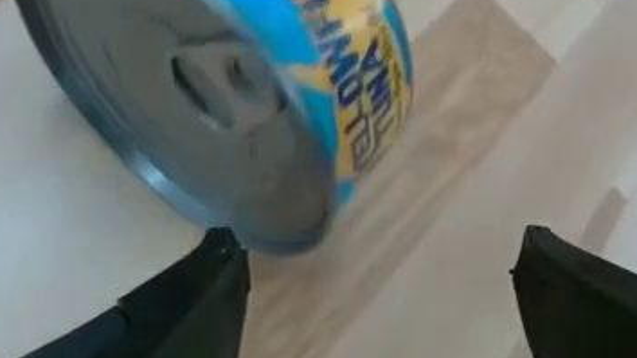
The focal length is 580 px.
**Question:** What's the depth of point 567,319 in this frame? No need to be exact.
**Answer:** 0.09 m

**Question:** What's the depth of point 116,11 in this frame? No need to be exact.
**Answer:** 0.12 m

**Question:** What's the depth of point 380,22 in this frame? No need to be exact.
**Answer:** 0.10 m

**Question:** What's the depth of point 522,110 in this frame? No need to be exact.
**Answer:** 0.21 m

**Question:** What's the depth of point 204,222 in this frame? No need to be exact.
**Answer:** 0.15 m

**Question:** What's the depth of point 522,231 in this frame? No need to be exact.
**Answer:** 0.19 m

